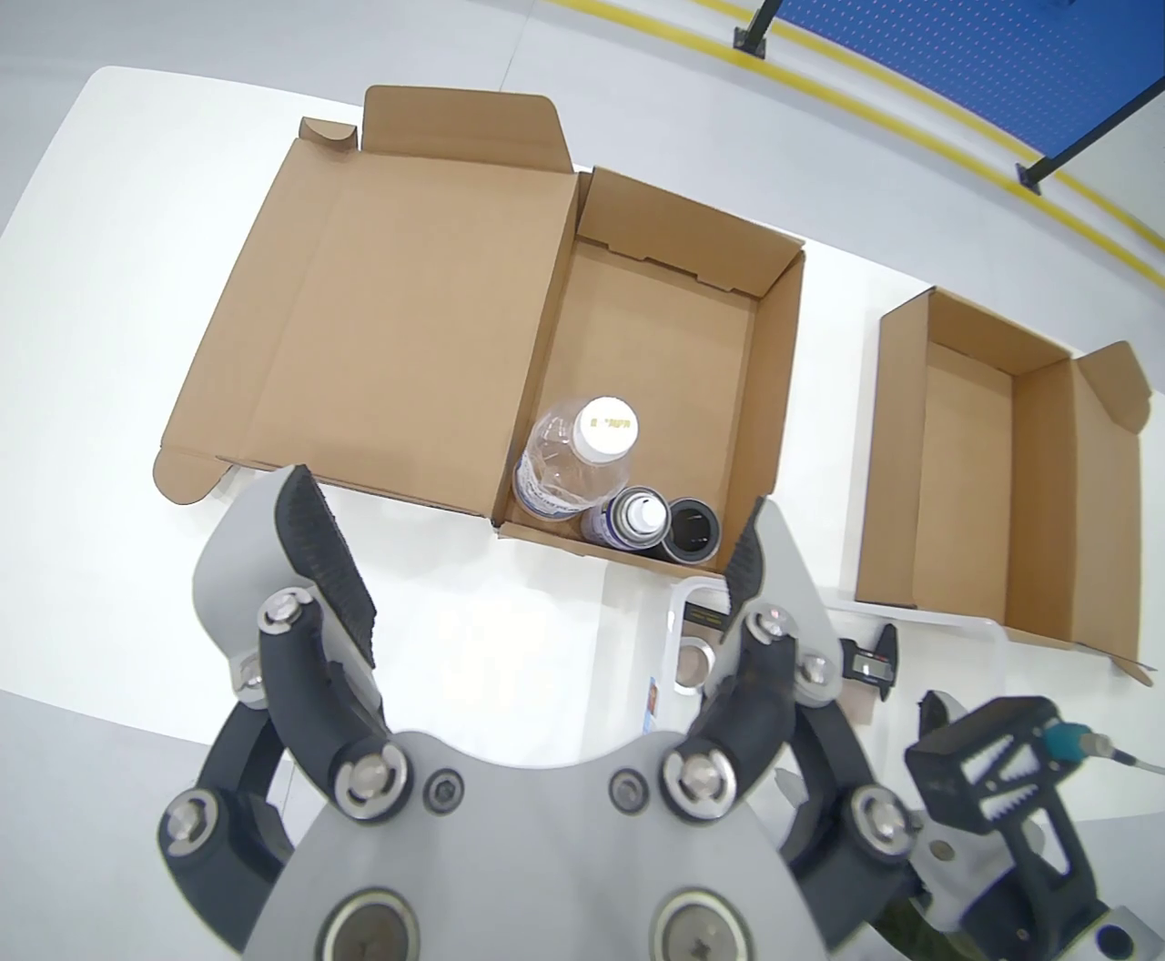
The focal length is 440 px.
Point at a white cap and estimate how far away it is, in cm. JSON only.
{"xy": [604, 435], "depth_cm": 21.1}
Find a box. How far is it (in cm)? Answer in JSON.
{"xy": [426, 281], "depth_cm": 35.5}
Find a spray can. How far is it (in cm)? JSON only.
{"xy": [637, 519], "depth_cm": 29.7}
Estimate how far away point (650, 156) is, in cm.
144.1
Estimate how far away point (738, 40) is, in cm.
162.3
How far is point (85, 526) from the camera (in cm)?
33.3
